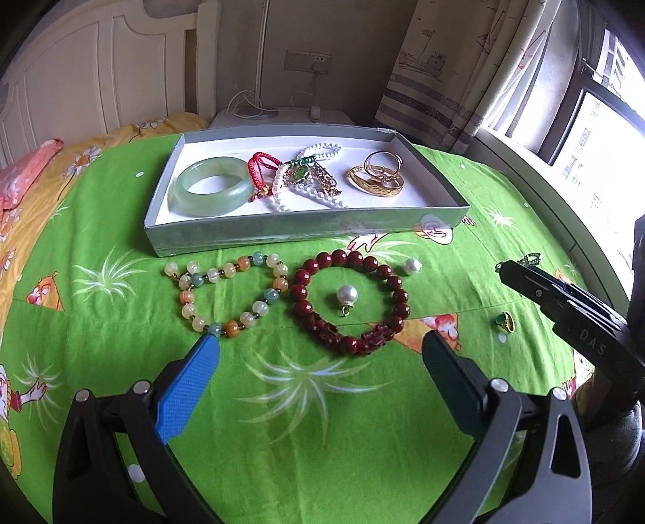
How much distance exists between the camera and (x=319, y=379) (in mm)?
131

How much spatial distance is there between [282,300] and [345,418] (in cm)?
8.3

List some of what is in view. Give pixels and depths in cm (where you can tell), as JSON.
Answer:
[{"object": "dark red bead bracelet", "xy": [349, 302]}, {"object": "pastel bead bracelet", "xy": [226, 294]}, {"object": "loose pearl", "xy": [412, 266], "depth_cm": 18.4}, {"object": "green stone", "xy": [505, 323], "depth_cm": 16.5}, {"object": "jade bangle", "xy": [212, 186]}, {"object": "grey box", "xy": [282, 236], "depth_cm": 18.1}]

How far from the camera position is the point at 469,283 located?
0.20 m

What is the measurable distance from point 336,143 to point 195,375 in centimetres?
30.7

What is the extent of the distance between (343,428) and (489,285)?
18.4cm

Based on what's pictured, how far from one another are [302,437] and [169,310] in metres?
0.11

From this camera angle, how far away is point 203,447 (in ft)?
0.31

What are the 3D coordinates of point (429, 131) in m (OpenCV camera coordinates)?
(0.345, -0.428, 0.657)

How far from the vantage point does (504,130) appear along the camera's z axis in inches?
20.67

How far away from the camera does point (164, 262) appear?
0.16m

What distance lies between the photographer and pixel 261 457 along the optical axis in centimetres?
9.7

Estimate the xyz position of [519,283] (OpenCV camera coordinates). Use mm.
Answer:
(141, 13, 136)

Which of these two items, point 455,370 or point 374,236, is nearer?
point 455,370

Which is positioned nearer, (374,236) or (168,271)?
(168,271)

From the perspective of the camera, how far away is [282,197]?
0.723 ft

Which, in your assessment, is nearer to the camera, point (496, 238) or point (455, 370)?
point (455, 370)

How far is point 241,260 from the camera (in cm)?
16.4
